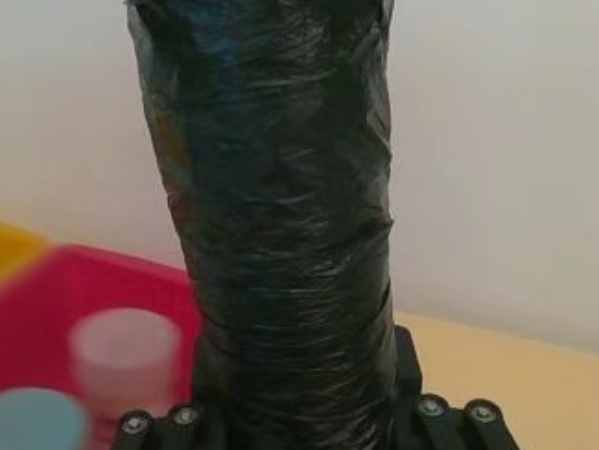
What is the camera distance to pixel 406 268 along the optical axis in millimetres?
483

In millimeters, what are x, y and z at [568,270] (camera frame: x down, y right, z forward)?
(27, 165, 455)

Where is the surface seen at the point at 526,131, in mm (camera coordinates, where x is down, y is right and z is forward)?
(-55, 133, 430)

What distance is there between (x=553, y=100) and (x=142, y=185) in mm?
278

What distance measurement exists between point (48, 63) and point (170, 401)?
0.262 m

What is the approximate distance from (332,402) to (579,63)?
331 mm

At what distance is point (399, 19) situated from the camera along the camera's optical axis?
1.391 ft

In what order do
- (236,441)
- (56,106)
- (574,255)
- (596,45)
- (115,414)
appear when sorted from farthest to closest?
(56,106)
(574,255)
(596,45)
(115,414)
(236,441)

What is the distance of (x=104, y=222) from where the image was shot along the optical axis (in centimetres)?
53.7

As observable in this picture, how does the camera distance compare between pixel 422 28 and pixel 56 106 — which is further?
pixel 56 106

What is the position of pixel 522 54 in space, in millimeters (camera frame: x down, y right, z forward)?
(-97, 126, 414)

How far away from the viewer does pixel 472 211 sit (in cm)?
45.7

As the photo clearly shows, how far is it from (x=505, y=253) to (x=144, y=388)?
0.239 m

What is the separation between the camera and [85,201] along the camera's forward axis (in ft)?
1.755

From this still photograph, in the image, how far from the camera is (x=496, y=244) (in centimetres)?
46.1

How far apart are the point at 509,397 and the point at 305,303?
33.3 centimetres

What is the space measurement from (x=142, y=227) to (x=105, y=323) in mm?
167

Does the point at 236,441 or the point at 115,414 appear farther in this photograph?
the point at 115,414

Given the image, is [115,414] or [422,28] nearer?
[115,414]

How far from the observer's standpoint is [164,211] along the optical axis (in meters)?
0.518

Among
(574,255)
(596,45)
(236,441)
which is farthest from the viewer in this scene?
(574,255)

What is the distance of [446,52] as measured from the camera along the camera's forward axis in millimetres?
424

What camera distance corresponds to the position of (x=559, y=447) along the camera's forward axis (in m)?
0.430
